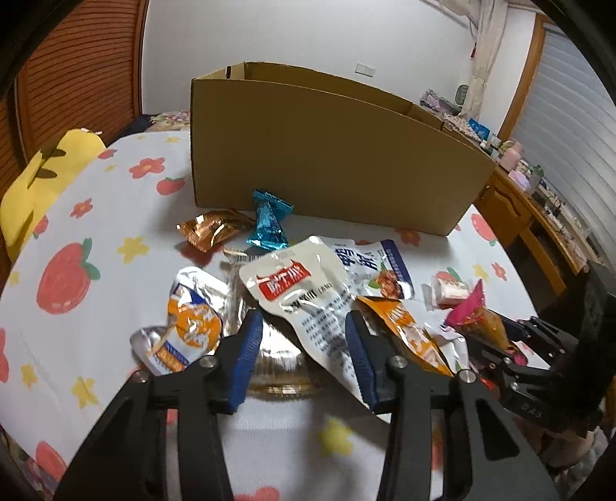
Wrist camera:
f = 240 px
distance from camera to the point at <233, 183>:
19.2 centimetres
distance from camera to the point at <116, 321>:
11.9 centimetres
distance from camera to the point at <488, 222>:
112.5 centimetres
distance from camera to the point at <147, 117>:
83.4 centimetres
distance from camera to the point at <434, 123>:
28.2 centimetres
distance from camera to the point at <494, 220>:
107.1 centimetres
